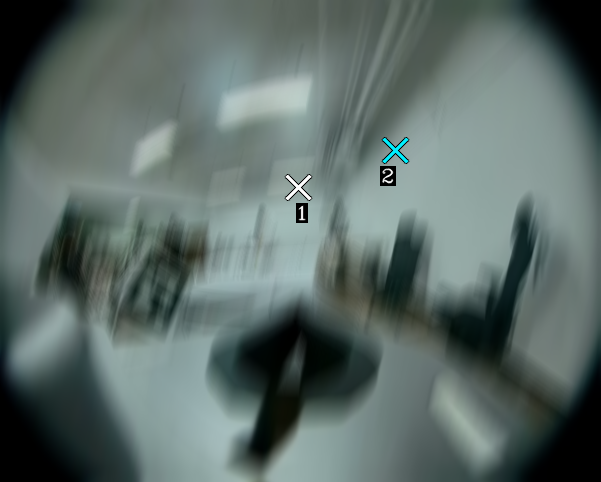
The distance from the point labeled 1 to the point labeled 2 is 3.88 m.
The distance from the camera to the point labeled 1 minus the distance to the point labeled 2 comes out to 3.50 m.
